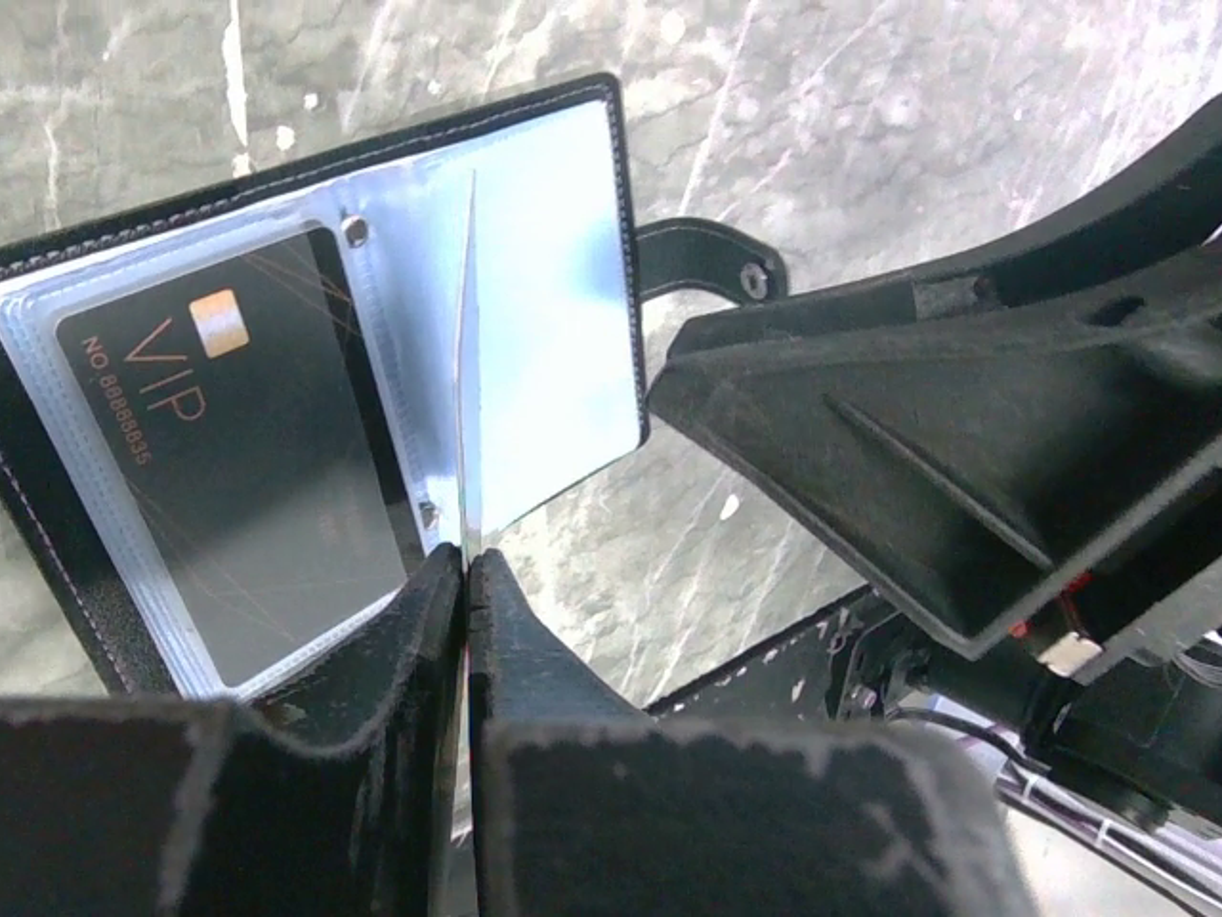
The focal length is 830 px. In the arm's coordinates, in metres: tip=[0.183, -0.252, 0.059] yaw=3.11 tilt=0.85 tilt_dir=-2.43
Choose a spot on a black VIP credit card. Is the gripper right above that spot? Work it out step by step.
Black VIP credit card: at (220, 362)
Spot straight below the gripper: (346, 488)
Error right in the picture: about -0.025 m
Error up in the picture: about 0.032 m
Picture right, in the arm's axes = (cos(yaw), sin(yaw)) = (cos(3.11), sin(3.11)) = (-1.000, 0.032)
Picture up, in the arm's axes = (-sin(yaw), cos(yaw)) = (-0.032, -1.000)
Move = error right * picture right + error up * picture up = -0.025 * (-1.000, 0.032) + 0.032 * (-0.032, -1.000) = (0.024, -0.033) m
Target = tip + move = (0.183, -0.252) + (0.024, -0.033) = (0.207, -0.285) m
Length of the move = sqrt(0.024^2 + (-0.033)^2) = 0.041 m
Lined up (within 0.02 m)? 0.041 >= 0.02, so no
